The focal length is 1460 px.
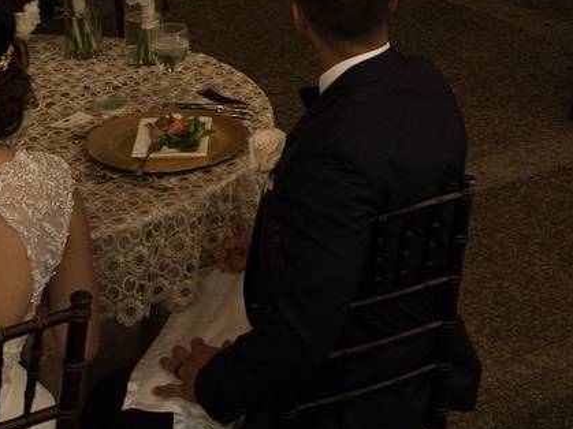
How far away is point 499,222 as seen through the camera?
446 centimetres

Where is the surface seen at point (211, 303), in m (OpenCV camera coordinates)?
(-0.14, 0.17, 2.79)

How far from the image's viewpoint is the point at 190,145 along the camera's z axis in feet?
9.56

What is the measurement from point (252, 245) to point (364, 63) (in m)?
0.37

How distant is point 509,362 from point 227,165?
3.83 feet

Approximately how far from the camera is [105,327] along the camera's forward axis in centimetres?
297

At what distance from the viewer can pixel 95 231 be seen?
8.68 feet

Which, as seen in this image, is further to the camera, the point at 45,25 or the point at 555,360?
the point at 45,25

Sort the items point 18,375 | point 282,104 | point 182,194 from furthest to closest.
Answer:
point 282,104 → point 182,194 → point 18,375

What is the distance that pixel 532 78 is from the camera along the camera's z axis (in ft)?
18.6

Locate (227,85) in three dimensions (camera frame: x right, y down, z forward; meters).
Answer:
(-0.13, -0.29, 3.29)

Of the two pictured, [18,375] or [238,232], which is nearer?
[18,375]

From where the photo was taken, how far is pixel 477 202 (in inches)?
181

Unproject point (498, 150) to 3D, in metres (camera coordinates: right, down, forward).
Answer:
(0.73, -0.22, 5.01)

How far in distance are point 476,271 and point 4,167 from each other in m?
2.17

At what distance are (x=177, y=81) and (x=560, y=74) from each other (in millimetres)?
2714

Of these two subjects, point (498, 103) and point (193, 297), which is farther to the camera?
point (498, 103)

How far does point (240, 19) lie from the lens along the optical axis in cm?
631

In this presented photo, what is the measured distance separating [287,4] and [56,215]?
433 centimetres

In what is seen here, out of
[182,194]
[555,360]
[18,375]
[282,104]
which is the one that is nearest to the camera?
[18,375]

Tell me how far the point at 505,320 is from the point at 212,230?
132cm

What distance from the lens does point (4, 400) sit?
2.30 m

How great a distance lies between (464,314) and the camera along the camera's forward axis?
395 centimetres
